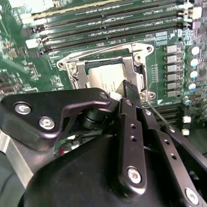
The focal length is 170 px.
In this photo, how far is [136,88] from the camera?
0.518ft

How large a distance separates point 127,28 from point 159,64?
5.1 cm

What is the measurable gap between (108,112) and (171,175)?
0.054m

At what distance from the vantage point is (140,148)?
0.257 ft

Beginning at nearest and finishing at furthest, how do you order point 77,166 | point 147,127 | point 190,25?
point 77,166 → point 147,127 → point 190,25

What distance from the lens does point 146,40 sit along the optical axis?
6.62 inches

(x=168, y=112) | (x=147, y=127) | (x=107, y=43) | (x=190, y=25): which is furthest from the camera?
(x=168, y=112)

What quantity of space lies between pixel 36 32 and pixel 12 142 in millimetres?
119

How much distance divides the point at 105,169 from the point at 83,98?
0.045 metres

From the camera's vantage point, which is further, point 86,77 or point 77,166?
point 86,77

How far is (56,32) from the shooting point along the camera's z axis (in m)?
0.165

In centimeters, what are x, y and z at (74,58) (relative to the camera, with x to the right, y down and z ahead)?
(-3.0, -4.6, 17.8)

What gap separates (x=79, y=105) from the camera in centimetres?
9.6

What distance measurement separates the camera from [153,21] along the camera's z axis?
0.519 ft

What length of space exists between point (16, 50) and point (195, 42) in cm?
18.4

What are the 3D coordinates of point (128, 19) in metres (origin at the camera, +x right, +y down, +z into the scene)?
(0.023, -0.079, 0.158)

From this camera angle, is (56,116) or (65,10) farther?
(65,10)

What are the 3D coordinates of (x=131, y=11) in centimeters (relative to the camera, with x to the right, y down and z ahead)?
(2.6, -8.5, 15.5)

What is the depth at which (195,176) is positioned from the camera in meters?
0.097

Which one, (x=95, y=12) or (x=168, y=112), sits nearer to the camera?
(x=95, y=12)

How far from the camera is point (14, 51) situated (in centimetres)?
17.8

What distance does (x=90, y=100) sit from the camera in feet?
0.336

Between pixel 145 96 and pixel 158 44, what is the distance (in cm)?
5.9
